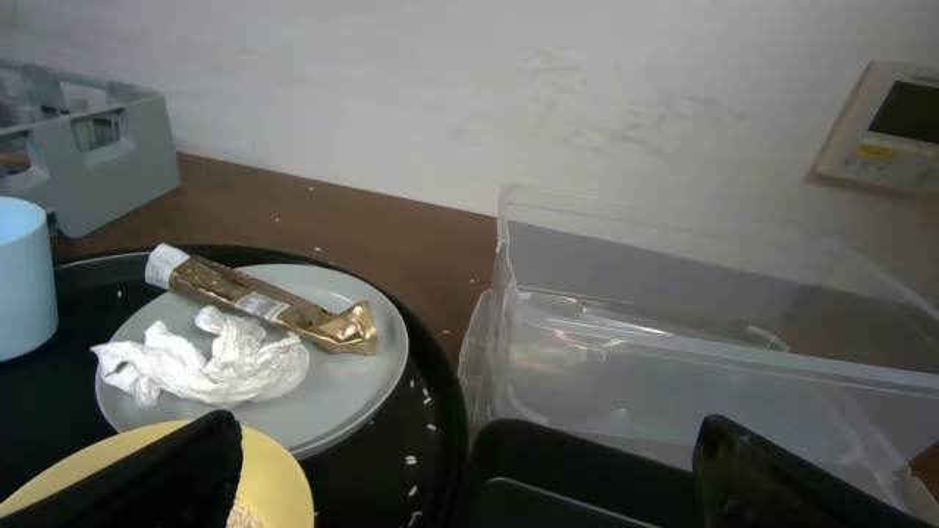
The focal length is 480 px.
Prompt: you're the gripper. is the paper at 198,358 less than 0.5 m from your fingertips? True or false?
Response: True.

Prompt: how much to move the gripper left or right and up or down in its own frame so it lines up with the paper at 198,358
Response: 0.167 m left / 0.105 m down.

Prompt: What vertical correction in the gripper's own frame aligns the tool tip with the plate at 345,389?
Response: 0.140 m down.

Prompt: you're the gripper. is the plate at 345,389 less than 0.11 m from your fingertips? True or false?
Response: False.

